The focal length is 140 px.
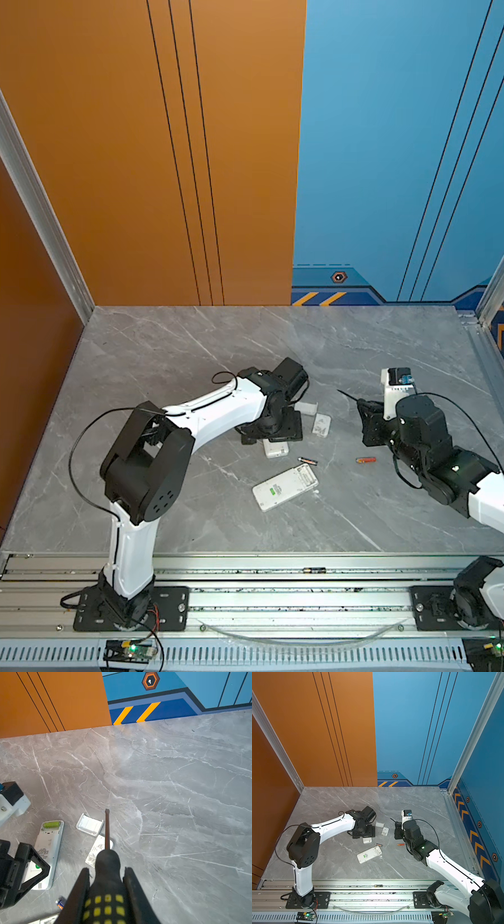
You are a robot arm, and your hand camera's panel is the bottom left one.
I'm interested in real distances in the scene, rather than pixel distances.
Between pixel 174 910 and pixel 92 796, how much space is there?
259 mm

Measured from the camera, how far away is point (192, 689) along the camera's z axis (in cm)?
41.5

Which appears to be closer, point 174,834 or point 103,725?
point 174,834

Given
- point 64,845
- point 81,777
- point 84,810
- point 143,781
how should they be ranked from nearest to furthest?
point 64,845, point 84,810, point 143,781, point 81,777

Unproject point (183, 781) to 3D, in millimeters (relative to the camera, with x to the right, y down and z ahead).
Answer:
(126, -36, 341)

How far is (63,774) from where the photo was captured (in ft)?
1.349

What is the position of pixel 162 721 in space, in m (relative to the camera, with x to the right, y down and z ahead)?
(0.113, -0.235, 0.477)

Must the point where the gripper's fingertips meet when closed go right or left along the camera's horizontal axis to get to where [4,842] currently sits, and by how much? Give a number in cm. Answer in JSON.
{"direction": "left", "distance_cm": 13.6}

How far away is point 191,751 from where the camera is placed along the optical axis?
38.8cm

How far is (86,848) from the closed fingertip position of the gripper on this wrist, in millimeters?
208

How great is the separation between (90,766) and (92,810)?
146mm

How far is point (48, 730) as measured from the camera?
0.554 meters

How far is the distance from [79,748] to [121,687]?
0.215m

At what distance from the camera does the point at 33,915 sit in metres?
0.232

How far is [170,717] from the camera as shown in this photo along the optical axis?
1.565 feet

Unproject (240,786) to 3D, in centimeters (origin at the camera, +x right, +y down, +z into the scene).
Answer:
(22.6, -2.3, 31.8)

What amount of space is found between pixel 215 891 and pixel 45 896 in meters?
0.280

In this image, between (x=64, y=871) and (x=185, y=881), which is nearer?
(x=185, y=881)

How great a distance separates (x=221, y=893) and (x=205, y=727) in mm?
381

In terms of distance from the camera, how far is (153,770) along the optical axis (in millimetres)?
371

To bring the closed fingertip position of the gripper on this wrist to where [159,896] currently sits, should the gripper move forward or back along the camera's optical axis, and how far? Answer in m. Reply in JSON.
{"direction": "forward", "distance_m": 0.139}

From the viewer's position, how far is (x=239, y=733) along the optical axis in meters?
0.397

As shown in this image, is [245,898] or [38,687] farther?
[38,687]

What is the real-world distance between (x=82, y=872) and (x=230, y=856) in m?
0.260

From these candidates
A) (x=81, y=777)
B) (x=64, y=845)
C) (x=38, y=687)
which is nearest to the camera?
(x=64, y=845)

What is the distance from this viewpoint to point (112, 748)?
443mm

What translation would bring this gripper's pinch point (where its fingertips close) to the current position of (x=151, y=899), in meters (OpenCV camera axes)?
(0.053, 0.100, 0.137)
